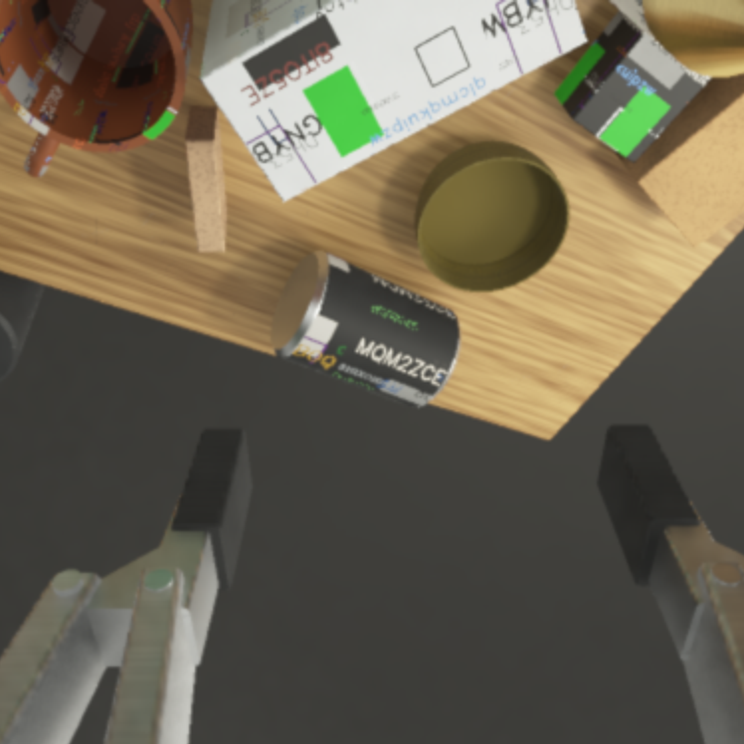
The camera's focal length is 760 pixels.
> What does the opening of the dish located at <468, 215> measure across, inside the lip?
93 mm
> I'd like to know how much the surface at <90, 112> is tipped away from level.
89 deg
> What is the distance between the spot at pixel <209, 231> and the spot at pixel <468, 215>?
167 mm
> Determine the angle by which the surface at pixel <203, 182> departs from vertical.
90 deg
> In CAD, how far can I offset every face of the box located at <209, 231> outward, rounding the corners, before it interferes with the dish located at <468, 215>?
117 mm
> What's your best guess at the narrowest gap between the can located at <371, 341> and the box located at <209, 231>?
56 mm
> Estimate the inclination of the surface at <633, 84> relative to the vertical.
90 deg
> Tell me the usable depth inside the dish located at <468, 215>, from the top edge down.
27 mm
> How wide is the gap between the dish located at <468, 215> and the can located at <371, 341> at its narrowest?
18 mm
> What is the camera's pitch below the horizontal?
48 deg
